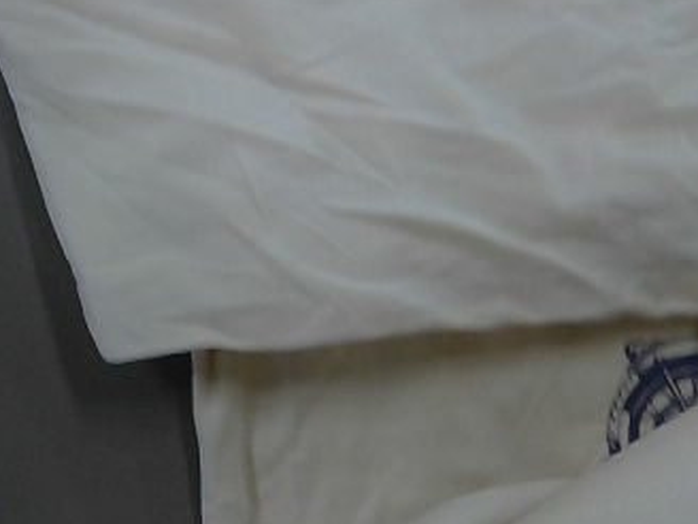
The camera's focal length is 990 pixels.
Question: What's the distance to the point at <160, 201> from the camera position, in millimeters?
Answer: 285 millimeters.

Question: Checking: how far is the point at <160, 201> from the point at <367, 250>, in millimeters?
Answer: Somewhere around 63 millimeters.

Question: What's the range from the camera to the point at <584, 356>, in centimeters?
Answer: 32.1 centimeters, roughly.

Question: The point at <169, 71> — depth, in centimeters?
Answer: Looks like 28.8 centimeters.

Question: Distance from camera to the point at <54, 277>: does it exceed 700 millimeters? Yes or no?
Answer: No

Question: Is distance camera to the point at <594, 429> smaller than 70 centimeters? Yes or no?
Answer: Yes

